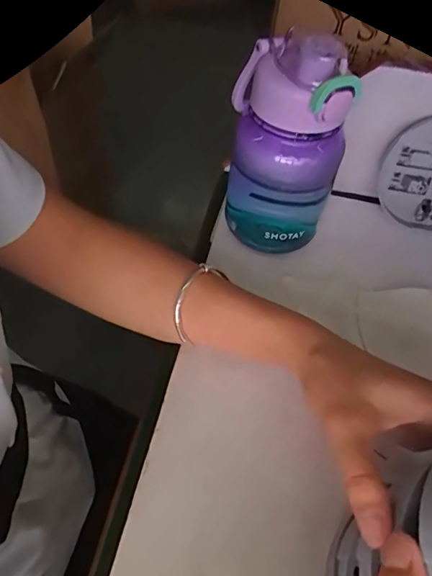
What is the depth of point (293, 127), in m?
0.33
